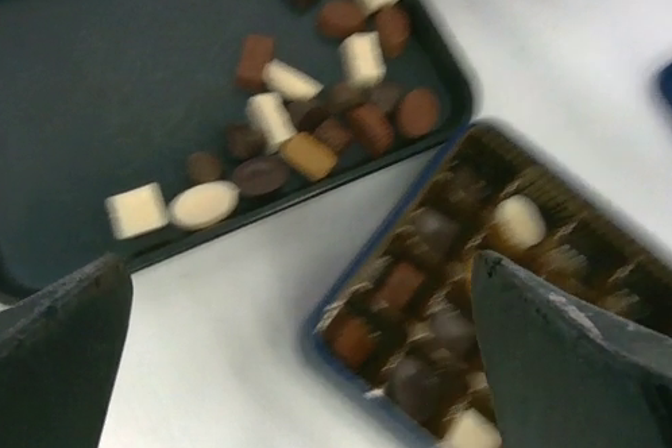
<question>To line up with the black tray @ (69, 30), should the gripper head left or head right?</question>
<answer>left</answer>
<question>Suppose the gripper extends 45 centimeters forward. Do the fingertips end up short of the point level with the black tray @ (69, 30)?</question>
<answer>no</answer>
